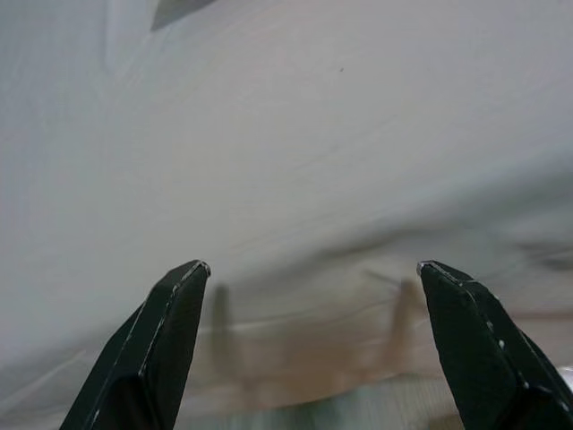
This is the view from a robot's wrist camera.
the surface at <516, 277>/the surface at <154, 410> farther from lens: The surface at <516, 277>
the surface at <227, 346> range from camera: 16 cm
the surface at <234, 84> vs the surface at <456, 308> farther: The surface at <234, 84>
